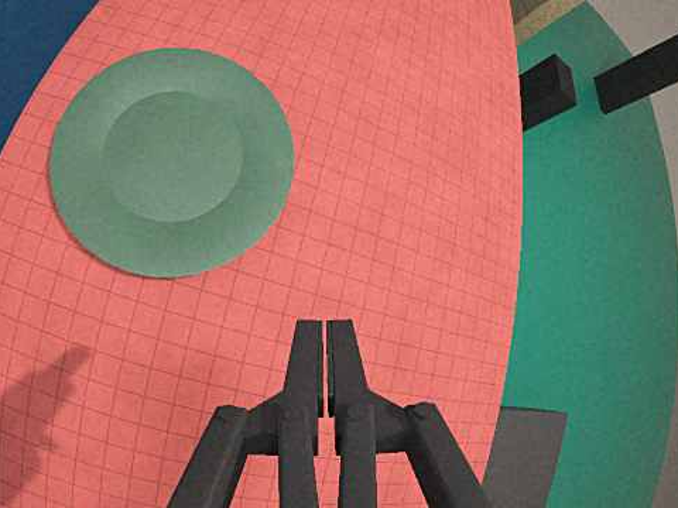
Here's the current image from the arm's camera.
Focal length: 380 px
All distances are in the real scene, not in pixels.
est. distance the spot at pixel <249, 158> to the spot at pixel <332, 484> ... 0.35 metres
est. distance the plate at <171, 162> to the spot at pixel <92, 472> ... 0.31 metres
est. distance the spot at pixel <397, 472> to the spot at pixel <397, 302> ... 0.20 metres
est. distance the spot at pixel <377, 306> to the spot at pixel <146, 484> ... 0.30 metres
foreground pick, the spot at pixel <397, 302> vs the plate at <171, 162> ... the plate at <171, 162>
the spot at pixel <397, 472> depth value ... 0.38 metres
